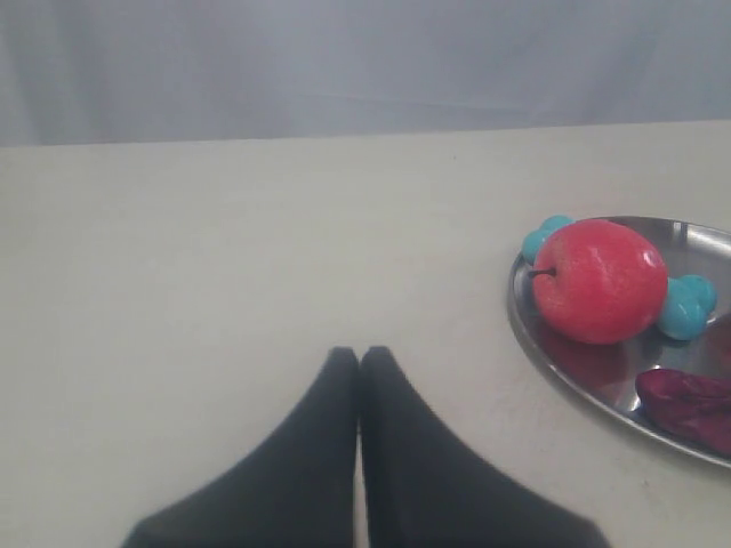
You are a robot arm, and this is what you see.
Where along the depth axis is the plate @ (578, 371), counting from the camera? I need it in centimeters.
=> The camera is separated from the plate @ (578, 371) by 34.6 centimeters.
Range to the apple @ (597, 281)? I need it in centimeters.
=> The camera sees the apple @ (597, 281) at a depth of 33.1 centimeters.
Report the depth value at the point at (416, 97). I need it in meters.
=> Seen from the camera, the point at (416, 97) lies at a depth of 0.889 meters.
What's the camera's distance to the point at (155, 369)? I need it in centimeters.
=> The camera is separated from the point at (155, 369) by 35.9 centimeters.
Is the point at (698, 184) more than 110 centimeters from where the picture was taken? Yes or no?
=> No.
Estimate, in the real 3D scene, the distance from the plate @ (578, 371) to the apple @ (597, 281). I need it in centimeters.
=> A string stretched from the plate @ (578, 371) to the apple @ (597, 281) would measure 5.8 centimeters.
